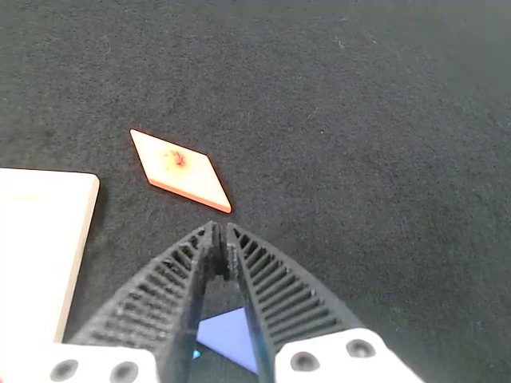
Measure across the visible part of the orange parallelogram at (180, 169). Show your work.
Real size ≈ 2.6 cm
Opposite edges: (172, 192), (189, 149)
Size in pixels = √((189 − 172)² + (192 − 149)²) = 46 px
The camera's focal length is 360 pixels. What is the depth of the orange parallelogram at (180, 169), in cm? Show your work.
Depth = focal length × real size ÷ size in pixels = 360 × 2.6 ÷ 46 = 20.3 cm
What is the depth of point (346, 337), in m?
0.081
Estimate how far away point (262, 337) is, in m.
0.087
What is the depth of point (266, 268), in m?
0.109
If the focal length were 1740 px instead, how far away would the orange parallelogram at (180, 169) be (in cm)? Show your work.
Depth = focal length × real size ÷ size in pixels = 1740 × 2.6 ÷ 46 = 98.3 cm
